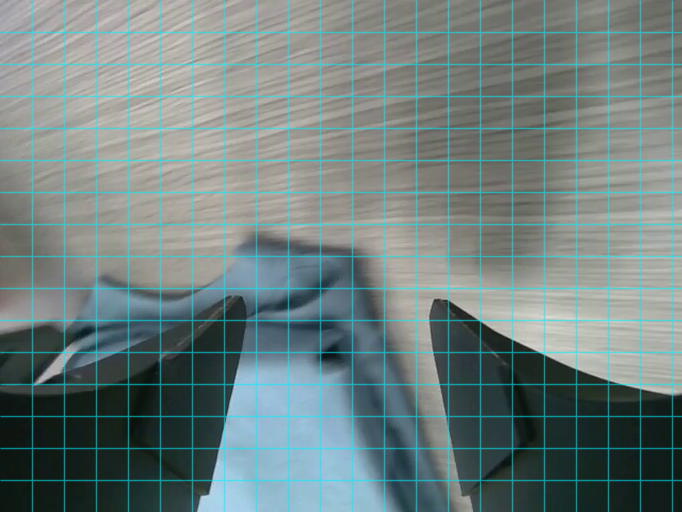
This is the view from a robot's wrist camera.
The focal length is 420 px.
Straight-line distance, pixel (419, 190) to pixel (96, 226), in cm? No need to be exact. 22
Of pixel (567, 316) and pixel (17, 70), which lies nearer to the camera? pixel (567, 316)
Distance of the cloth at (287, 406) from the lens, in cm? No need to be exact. 22
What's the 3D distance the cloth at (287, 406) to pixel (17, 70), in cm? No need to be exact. 25
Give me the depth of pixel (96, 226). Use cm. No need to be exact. 27
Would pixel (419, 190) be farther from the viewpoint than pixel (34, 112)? no
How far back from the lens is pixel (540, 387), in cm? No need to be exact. 7
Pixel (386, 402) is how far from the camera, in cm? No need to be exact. 22
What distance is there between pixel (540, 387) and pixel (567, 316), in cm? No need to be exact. 10
